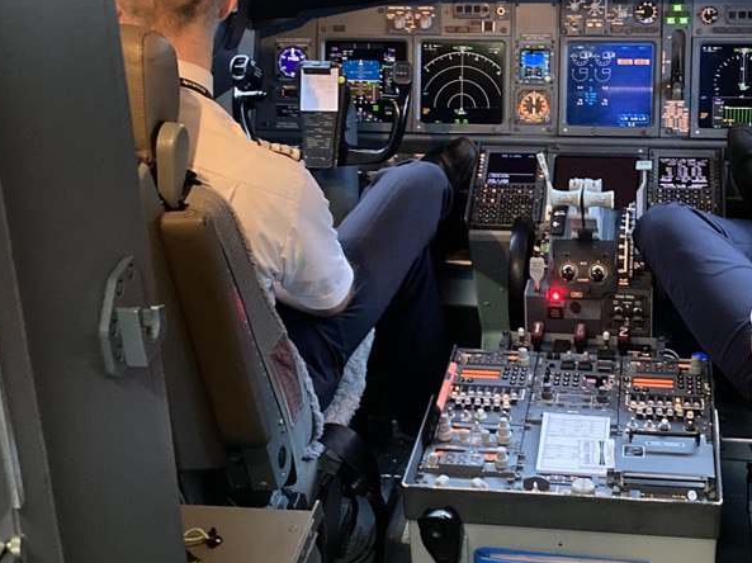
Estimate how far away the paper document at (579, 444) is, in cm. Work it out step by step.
Opposite edges: (538, 444), (613, 444)
Actual size ≈ 17.0 cm
Size in the image = 613 − 538 = 75 px
Focal length ≈ 1160 px
Distance = focal length × actual size / size in the image = 1160 × 17.0 / 75 = 262.9 cm
